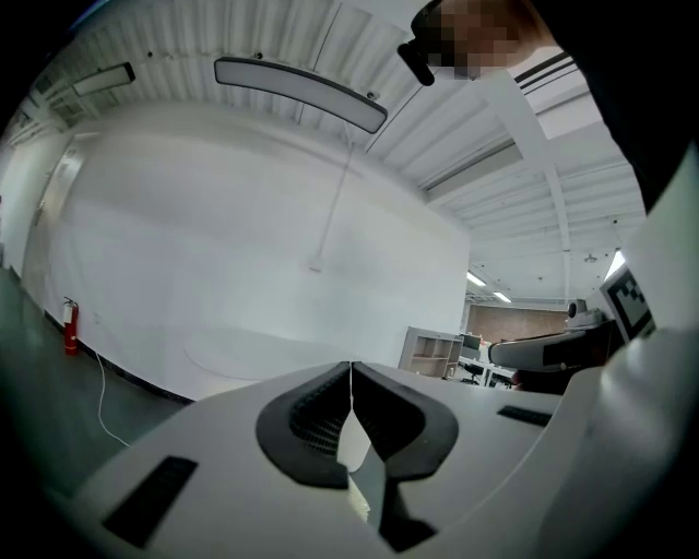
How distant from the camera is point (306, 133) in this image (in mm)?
1111

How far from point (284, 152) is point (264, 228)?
66.1cm

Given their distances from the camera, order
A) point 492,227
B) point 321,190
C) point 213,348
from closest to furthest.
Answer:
point 213,348 < point 321,190 < point 492,227

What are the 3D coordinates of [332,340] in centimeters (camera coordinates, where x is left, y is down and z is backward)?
(14.9, 44.6, -118.7)

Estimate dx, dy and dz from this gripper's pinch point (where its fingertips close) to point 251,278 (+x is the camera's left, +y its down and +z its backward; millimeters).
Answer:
(659, -65, -858)

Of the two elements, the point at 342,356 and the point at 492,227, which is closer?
the point at 342,356

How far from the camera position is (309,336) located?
1.118 m

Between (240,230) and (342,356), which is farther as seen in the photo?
(342,356)

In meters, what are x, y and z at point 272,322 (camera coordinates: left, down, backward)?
(0.533, 0.280, -1.017)

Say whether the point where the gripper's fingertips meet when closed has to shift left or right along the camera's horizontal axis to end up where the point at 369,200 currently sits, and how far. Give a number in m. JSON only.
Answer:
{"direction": "right", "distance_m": 0.142}

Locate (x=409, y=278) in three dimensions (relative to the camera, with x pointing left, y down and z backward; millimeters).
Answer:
(-532, -17, -1501)

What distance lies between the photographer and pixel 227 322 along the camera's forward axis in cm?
89.4

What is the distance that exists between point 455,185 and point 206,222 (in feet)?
6.776

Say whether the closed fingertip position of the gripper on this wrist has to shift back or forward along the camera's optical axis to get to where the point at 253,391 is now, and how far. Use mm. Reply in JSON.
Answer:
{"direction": "back", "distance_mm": 45}

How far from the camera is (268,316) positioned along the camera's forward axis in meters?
1.007

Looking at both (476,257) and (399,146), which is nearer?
(399,146)

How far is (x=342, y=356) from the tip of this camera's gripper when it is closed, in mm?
1232

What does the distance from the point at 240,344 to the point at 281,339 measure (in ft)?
0.901

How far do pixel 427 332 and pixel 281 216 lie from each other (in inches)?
63.49

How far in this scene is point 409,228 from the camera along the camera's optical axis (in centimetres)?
151.8

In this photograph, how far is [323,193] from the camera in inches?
46.36

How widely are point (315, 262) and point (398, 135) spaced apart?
4.214 ft

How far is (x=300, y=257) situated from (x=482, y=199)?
1987 millimetres

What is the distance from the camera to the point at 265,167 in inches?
38.91

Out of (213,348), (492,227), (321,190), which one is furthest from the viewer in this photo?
(492,227)

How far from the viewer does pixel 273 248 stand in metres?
1.029

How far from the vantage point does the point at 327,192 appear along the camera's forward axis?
3.899 ft
